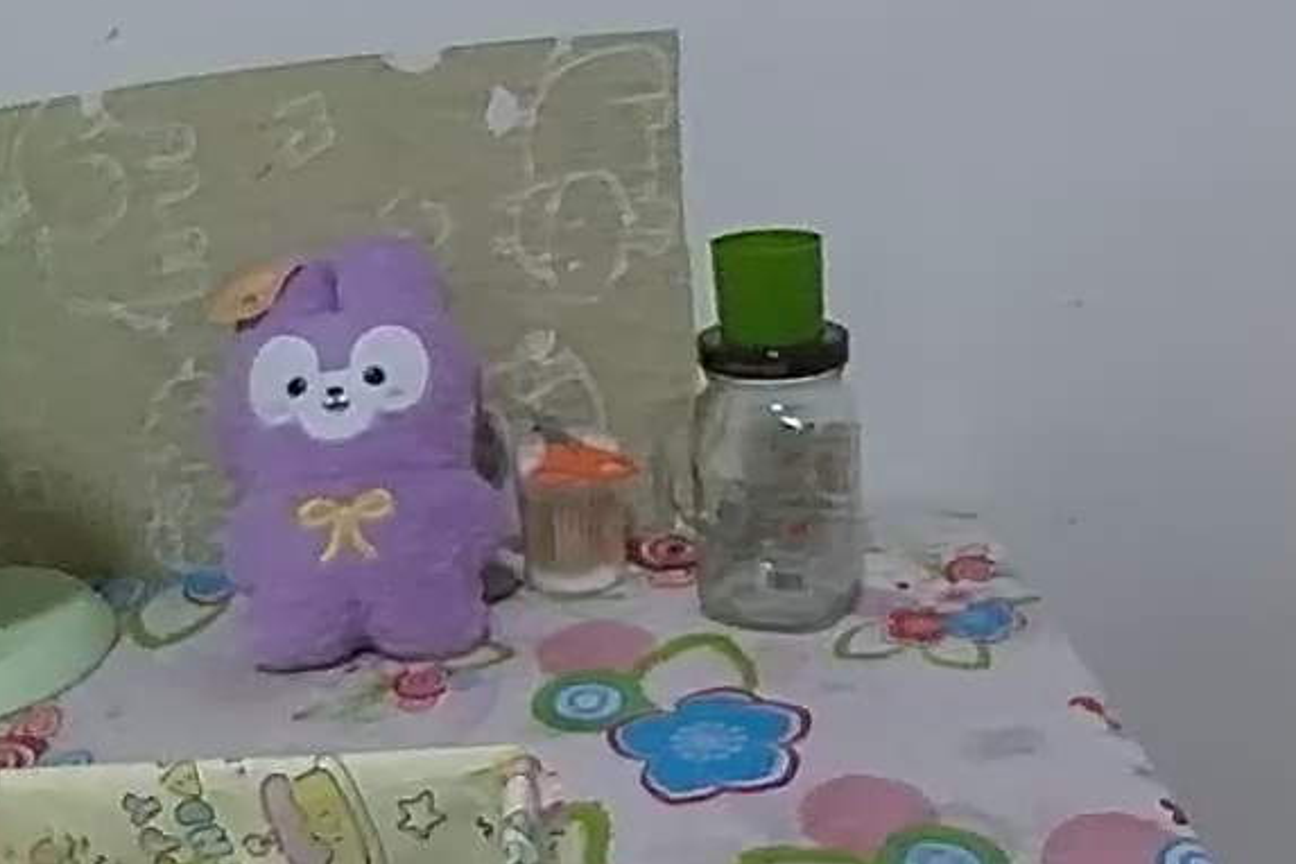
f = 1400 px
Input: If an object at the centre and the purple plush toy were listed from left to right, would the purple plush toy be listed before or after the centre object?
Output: before
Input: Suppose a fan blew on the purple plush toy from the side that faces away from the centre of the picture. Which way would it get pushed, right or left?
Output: right
